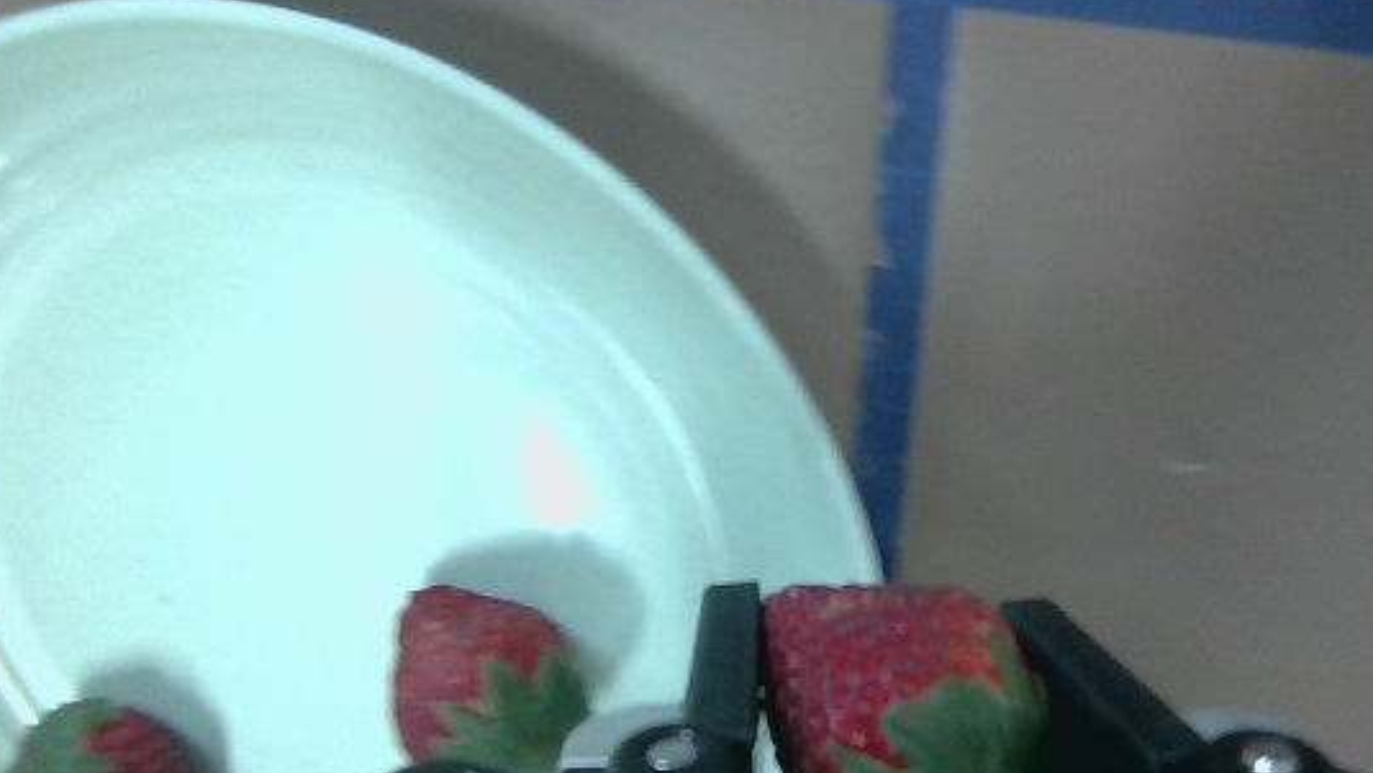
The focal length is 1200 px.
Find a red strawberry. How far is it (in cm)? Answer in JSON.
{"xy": [907, 707], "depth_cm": 12.4}
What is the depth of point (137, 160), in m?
0.194
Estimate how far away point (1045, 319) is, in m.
0.194
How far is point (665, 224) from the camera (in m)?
0.184
